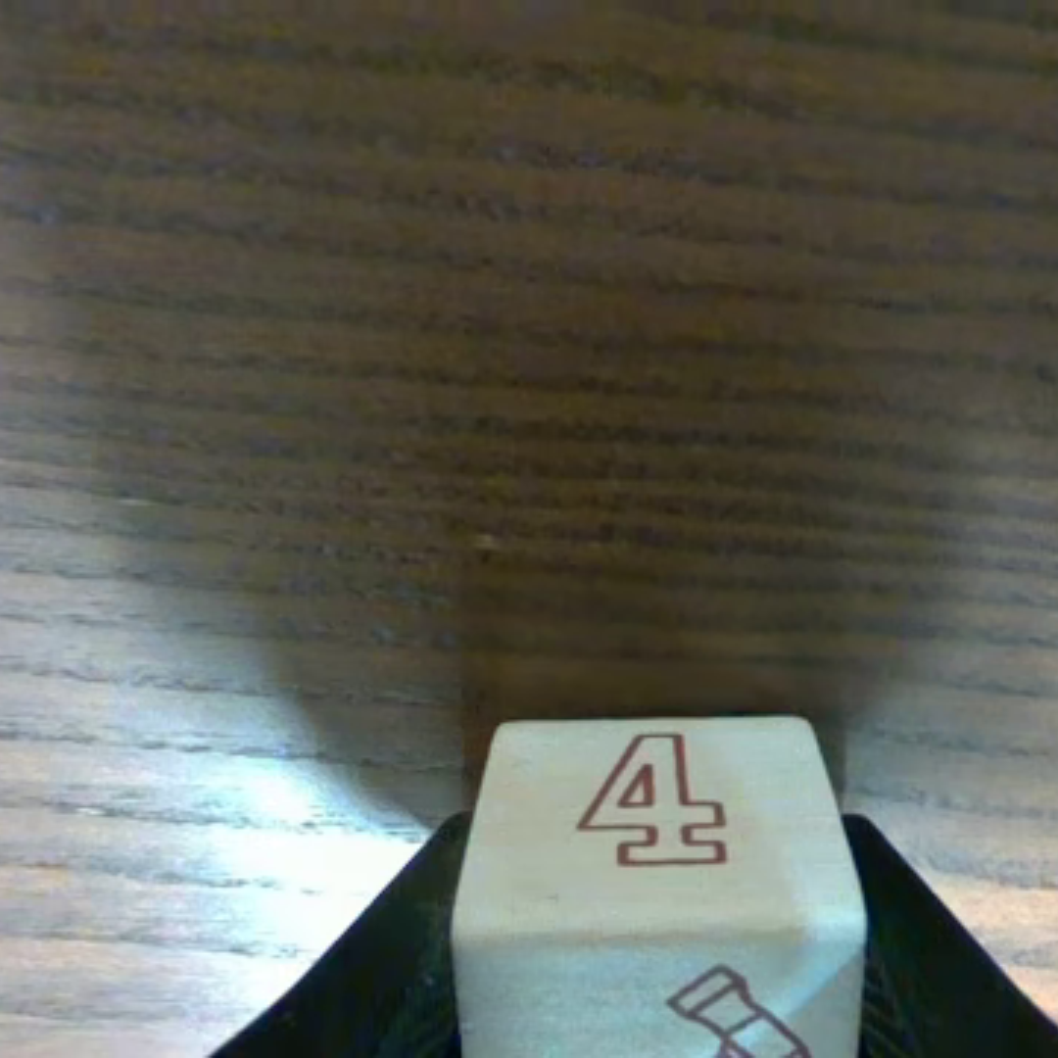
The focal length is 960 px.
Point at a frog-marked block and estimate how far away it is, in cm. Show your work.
Position in the image: (659, 906)
Opposite edges: (459, 887), (859, 887)
Apparent size = 859 - 459 = 400 px
Real size ≈ 3.1 cm
Distance = focal length * real size / apparent size = 960 * 3.1 / 400 = 7.4 cm
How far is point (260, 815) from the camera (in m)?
0.097
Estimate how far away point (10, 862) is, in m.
0.097
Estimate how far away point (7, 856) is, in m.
0.097
